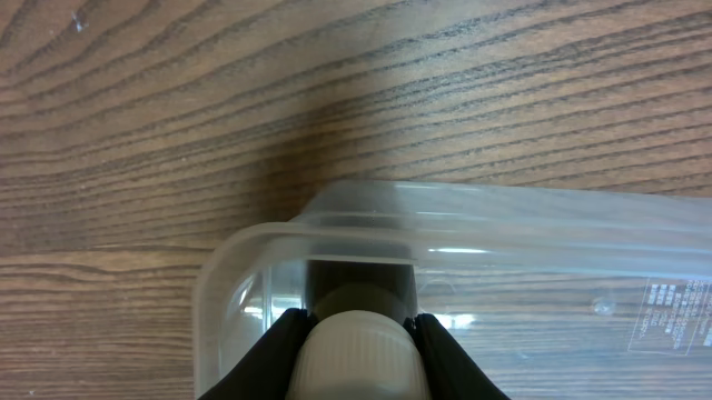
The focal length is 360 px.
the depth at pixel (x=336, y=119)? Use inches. 6.4
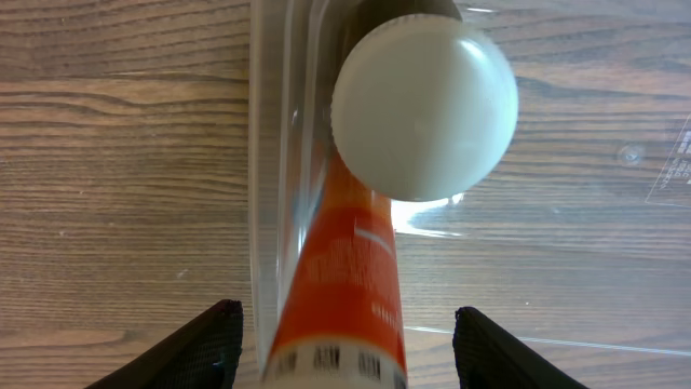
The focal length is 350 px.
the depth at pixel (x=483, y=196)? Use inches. 7.2
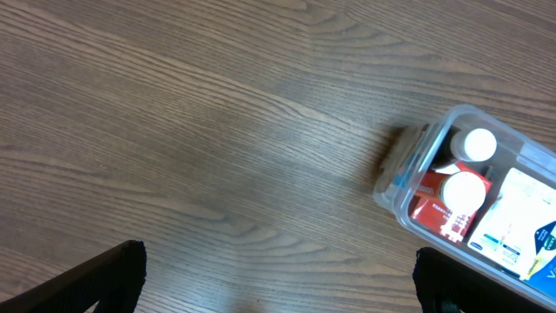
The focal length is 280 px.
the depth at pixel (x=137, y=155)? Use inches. 13.5
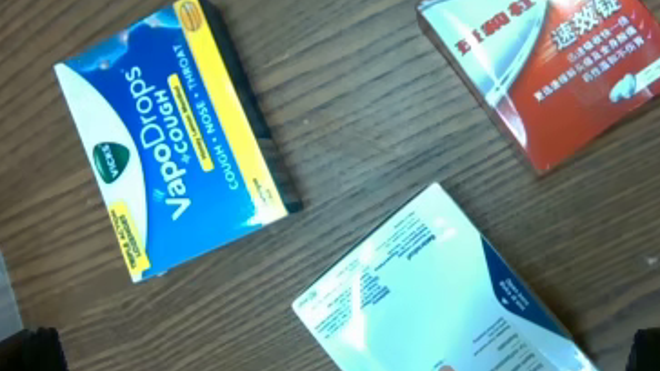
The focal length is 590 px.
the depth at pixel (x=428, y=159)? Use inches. 10.7
